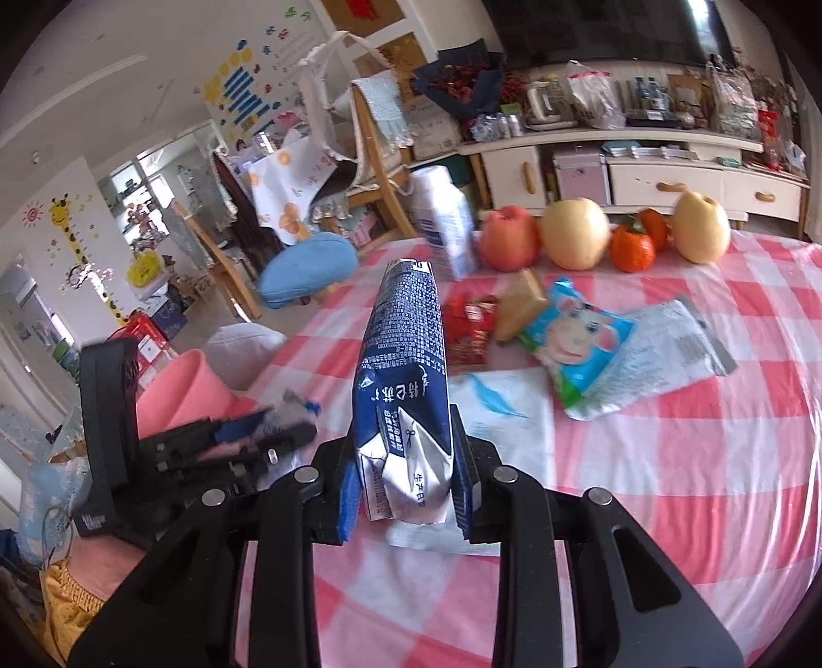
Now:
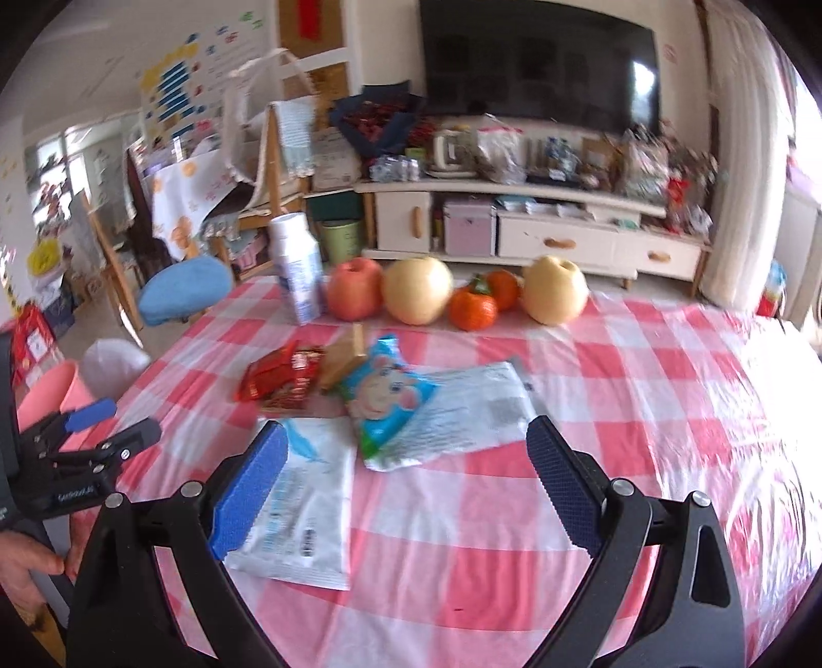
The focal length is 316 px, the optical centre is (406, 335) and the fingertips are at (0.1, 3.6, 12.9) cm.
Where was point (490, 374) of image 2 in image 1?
[668, 312]
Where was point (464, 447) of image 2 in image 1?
[659, 388]
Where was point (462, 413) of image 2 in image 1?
[653, 352]
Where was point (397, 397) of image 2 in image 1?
[595, 339]
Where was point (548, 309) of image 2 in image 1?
[699, 246]
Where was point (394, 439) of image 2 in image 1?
[595, 383]
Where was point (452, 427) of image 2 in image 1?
[646, 368]
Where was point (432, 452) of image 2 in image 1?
[631, 395]
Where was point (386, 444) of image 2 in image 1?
[588, 390]
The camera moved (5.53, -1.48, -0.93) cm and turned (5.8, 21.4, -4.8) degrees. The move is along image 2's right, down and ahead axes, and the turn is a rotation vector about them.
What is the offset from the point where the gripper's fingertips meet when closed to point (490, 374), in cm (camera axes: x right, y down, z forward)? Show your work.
In image 1: (668, 312)
Lens distortion: too large to triangulate
Estimated depth ≈ 25.9 cm
Right of the camera ≈ 7.1 cm
Down from the camera ≈ 3.3 cm
From the fingertips = (right, down, depth) - fingertips = (7.1, 3.3, 25.9) - (0.1, 3.6, 12.9) = (7.0, -0.3, 13.0) cm
Between the fingers? no
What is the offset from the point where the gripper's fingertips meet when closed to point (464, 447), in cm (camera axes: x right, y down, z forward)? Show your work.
In image 1: (659, 388)
Lens distortion: too large to triangulate
Estimated depth ≈ 21.0 cm
Right of the camera ≈ 4.1 cm
Down from the camera ≈ 7.9 cm
From the fingertips = (right, down, depth) - fingertips = (4.1, 7.9, 21.0) - (0.1, 3.6, 12.9) = (4.0, 4.3, 8.1) cm
Between the fingers? no
